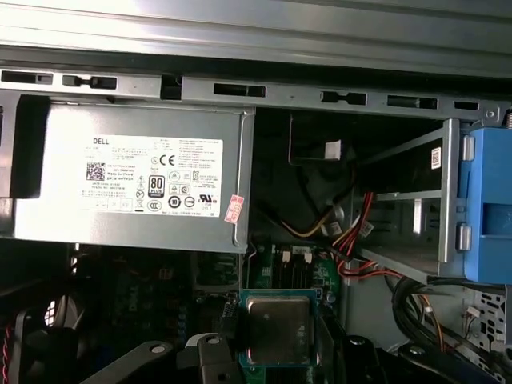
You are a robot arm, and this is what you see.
For my lab report, what is the width of the grey power-supply box (cm)? Round it. Answer in a sentence.
To fit around the grey power-supply box, the fingers should spread 8cm.

Need to know how long the grey power-supply box is before moving on. Use cm. Round it. Answer in a sentence.
At its longest, the grey power-supply box measures roughly 11cm.

In this picture, how far from the camera is the grey power-supply box (cm)? Round it. Answer in a sentence.
Relative to the camera, the grey power-supply box sits at a depth of 17cm.

